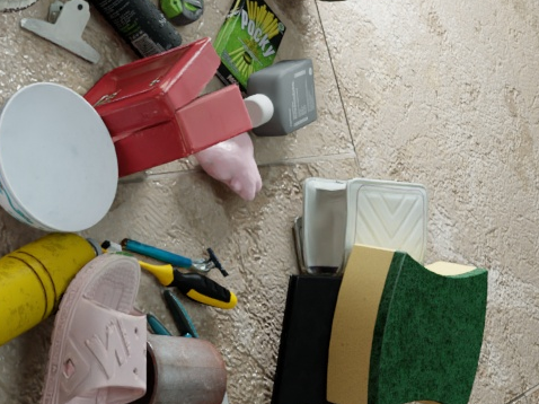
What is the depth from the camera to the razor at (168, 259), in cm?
114.1
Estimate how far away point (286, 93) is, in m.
1.278
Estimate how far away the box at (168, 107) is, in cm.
107.4
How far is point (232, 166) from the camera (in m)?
1.210
